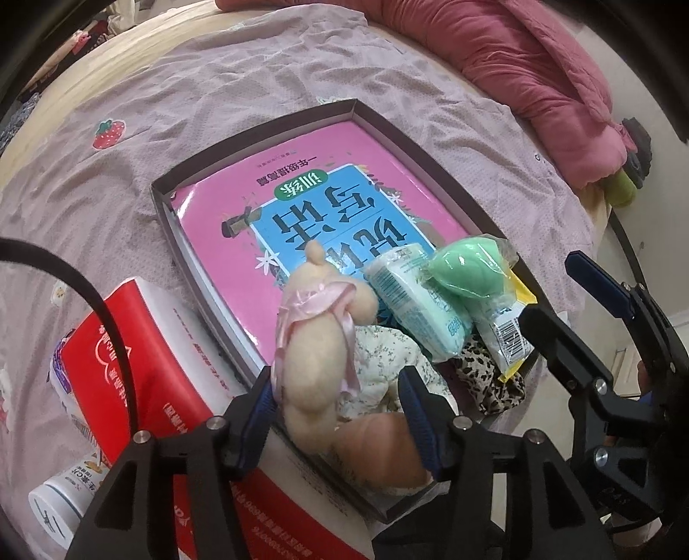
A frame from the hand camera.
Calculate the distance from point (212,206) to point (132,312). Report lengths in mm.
131
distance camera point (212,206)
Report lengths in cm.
19.0
